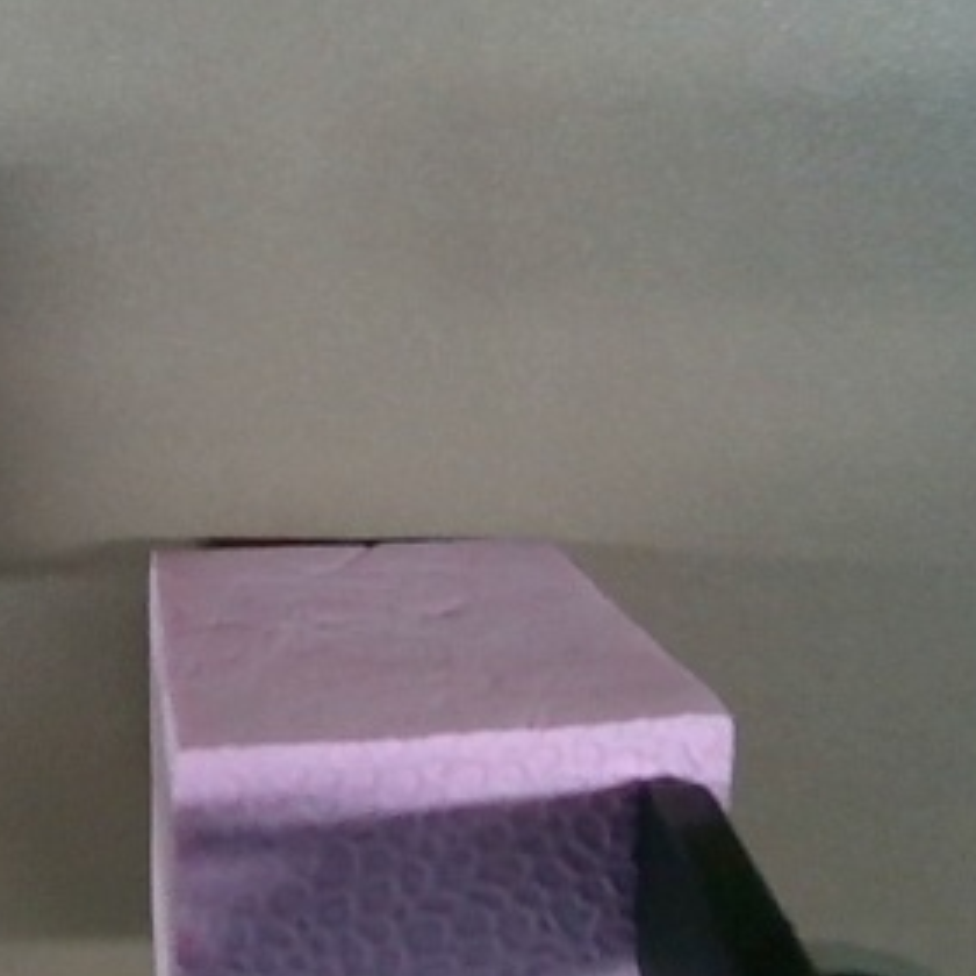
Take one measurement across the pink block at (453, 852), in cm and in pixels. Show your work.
True size ≈ 5.1 cm
Edge pixels: (158, 852), (629, 852)
Size in the image = 629 − 158 = 471 px
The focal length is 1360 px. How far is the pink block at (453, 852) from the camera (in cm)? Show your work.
Distance = focal length × true size / size in the image = 1360 × 5.1 / 471 = 14.7 cm
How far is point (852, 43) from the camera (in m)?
0.187
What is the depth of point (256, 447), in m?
0.200
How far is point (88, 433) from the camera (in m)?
0.200
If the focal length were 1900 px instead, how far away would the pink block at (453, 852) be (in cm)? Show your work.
Distance = focal length × true size / size in the image = 1900 × 5.1 / 471 = 20.6 cm
